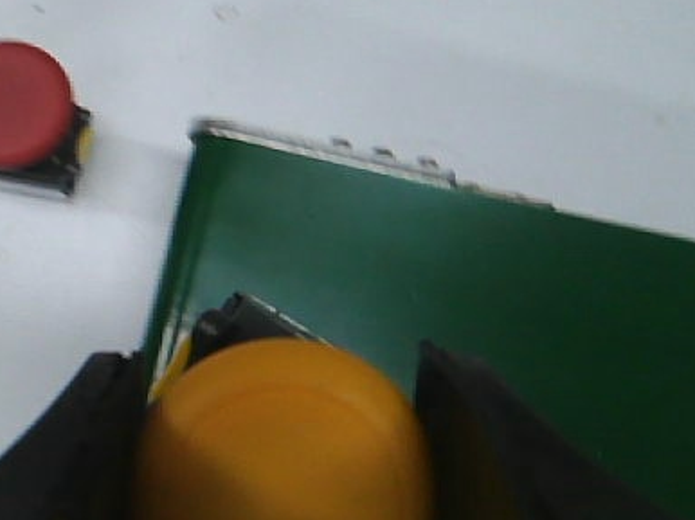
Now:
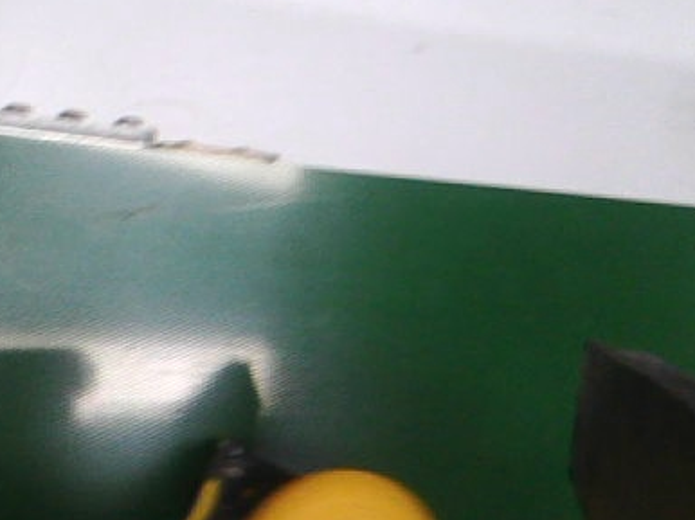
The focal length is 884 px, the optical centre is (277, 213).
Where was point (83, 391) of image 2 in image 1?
hidden
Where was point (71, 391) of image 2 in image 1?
hidden
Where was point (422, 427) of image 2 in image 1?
[660, 455]
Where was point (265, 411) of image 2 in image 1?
hidden
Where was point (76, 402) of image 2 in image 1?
hidden
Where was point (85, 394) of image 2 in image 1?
hidden
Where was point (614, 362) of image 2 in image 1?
on the gripper
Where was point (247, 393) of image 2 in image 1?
hidden
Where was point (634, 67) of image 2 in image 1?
out of view
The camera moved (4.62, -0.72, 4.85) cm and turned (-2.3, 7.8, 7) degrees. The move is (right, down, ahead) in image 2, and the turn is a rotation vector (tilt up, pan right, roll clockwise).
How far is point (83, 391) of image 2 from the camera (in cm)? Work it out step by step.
In image 1: hidden, so can't triangulate
Depth by eye ≈ 21.5 cm
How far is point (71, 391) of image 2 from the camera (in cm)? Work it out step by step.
In image 1: hidden, so can't triangulate
Depth by eye ≈ 21.4 cm
